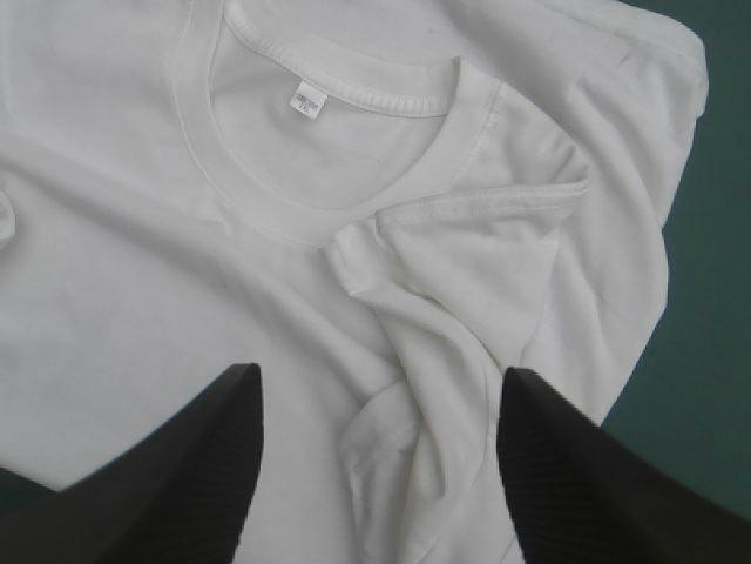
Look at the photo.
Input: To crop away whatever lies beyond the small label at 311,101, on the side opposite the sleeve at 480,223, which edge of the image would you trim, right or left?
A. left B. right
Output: A
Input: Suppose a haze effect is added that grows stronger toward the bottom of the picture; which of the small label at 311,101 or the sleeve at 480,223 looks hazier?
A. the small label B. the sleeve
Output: B
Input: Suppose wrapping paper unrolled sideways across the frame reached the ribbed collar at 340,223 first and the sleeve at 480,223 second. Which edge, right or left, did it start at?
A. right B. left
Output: B
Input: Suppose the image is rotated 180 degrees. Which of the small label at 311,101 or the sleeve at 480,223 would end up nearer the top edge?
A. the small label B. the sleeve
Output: B
